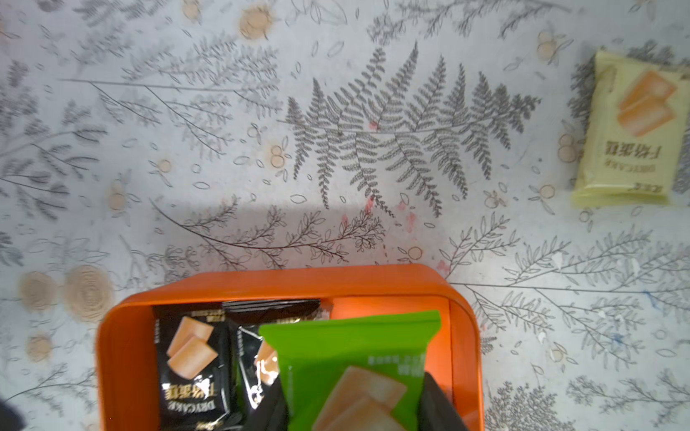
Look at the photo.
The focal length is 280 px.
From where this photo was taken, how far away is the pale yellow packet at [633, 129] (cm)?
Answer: It's roughly 15.3 centimeters from the lens.
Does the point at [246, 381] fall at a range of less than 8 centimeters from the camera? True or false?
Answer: false
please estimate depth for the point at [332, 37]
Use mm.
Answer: It's roughly 183 millimeters from the lens.
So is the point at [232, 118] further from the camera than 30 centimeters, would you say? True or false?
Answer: false
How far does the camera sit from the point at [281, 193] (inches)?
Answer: 7.4 inches.
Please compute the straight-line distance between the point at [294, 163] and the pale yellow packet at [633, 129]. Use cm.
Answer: approx 19.7 centimeters
